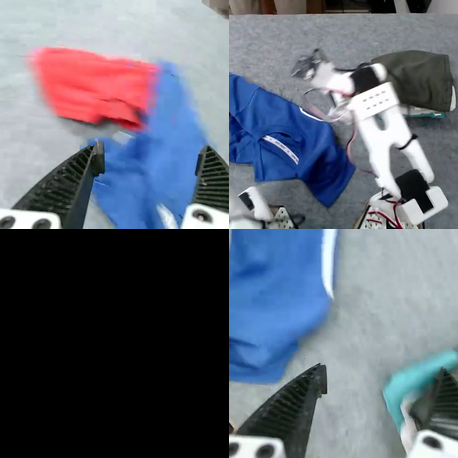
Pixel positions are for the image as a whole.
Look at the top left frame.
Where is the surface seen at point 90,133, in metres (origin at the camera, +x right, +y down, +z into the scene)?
(-0.032, 0.026, 0.293)

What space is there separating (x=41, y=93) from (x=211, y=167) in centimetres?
25.8

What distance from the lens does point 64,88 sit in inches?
12.18

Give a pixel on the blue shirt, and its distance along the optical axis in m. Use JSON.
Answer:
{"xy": [175, 114], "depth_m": 0.319}

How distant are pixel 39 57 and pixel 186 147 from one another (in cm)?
25.2

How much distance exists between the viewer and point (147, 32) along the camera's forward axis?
381mm

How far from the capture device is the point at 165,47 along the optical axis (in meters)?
0.372

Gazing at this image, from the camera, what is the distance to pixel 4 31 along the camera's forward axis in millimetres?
336

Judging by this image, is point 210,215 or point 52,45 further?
point 52,45

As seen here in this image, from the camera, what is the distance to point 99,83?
1.030ft

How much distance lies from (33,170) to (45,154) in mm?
23

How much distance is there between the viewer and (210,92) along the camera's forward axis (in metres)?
0.340

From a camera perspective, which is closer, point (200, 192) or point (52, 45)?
point (200, 192)

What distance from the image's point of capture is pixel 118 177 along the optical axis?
0.908 feet

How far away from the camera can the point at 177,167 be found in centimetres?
29.1

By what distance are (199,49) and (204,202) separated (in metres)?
0.350

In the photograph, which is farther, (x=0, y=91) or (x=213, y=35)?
(x=213, y=35)

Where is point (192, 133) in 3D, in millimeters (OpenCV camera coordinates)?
(111, 28, 311)
